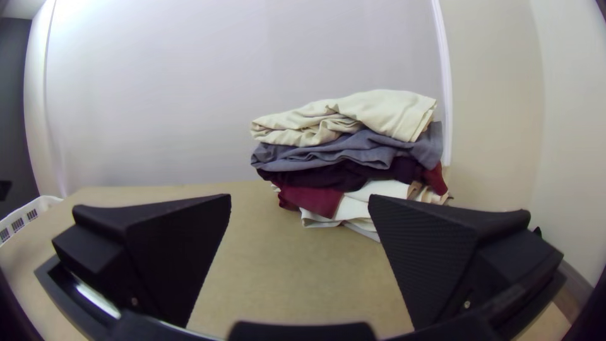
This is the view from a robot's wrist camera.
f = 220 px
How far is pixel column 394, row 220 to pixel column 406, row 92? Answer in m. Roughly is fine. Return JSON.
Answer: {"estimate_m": 0.31}
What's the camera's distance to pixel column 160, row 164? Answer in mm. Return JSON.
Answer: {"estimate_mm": 623}
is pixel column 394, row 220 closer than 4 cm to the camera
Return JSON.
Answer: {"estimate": false}
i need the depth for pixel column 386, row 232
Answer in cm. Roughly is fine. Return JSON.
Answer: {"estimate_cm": 9}
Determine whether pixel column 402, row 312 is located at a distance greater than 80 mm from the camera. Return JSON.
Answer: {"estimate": true}
